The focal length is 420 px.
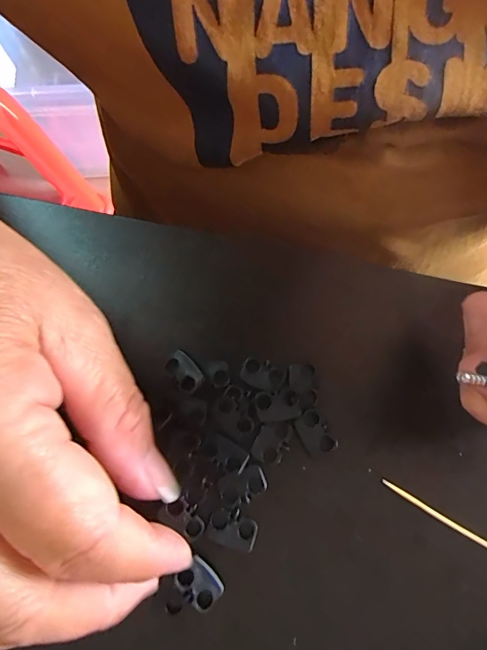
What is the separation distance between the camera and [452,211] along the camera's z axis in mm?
211

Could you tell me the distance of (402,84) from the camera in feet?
0.495

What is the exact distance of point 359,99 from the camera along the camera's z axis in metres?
0.153

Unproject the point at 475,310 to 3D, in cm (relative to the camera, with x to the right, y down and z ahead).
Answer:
(7.7, -0.5, 14.0)

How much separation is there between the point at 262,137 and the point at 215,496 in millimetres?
141

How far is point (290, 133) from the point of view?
6.49 inches

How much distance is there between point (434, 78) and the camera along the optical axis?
0.151 m

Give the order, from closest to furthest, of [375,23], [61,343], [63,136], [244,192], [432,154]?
1. [61,343]
2. [375,23]
3. [432,154]
4. [244,192]
5. [63,136]

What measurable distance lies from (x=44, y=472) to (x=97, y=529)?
0.019 meters

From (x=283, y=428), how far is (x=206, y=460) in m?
0.031

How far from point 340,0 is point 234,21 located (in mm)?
37

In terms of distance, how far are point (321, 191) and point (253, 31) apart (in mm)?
76

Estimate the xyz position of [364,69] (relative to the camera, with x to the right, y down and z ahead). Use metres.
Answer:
(0.043, -0.091, 0.150)

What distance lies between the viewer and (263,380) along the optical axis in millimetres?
166

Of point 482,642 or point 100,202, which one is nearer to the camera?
point 482,642

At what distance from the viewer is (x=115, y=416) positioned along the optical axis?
0.394ft

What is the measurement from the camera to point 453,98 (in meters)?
0.153

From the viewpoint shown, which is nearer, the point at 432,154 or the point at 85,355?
the point at 85,355

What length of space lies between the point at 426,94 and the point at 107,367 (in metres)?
0.145

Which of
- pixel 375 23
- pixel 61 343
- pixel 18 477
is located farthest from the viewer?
pixel 375 23

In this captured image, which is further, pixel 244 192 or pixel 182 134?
pixel 244 192

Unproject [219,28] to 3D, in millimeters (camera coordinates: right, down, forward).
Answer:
(-8, -102, 146)

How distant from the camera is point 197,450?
0.157 meters
